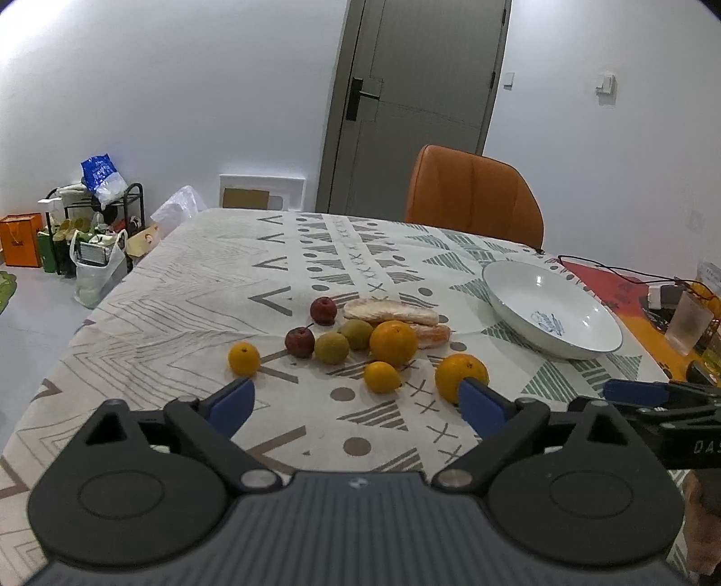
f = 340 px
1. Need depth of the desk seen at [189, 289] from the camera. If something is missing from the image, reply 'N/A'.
Around 12.4 in.
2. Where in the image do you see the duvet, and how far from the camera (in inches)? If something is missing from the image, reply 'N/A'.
N/A
